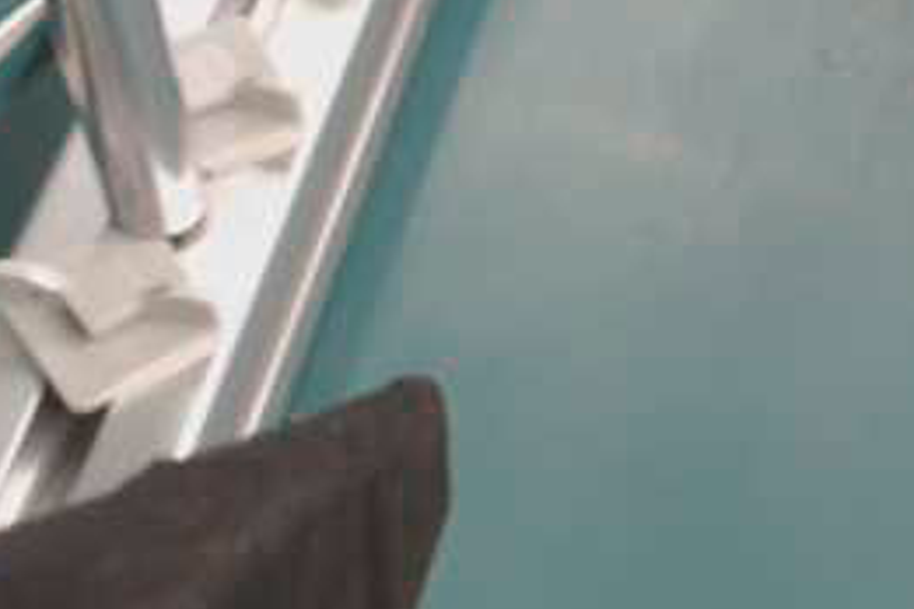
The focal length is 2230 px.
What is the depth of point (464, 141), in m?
0.313
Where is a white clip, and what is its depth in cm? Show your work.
Location: (103, 313)
Opposite edges: (25, 349), (182, 271)
Apparent span = √((182 - 25)² + (349 - 271)²) = 175 px
Physical span ≈ 2.0 cm
Distance = focal length · physical span / apparent span = 2230 · 2.0 / 175 = 25.5 cm
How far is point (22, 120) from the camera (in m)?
0.311
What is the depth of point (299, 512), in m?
0.135
